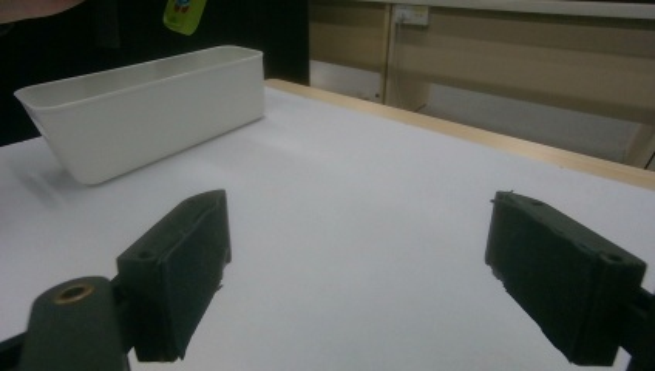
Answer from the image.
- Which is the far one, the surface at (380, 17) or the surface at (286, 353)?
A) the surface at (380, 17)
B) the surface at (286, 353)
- A) the surface at (380, 17)
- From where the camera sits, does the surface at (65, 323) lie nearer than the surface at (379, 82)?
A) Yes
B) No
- A) Yes
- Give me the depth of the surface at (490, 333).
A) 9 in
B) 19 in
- A) 9 in
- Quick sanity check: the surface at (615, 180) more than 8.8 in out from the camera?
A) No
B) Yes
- B) Yes
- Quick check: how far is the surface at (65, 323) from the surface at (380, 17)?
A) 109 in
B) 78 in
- B) 78 in
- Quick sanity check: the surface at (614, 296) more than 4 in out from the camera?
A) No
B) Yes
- A) No
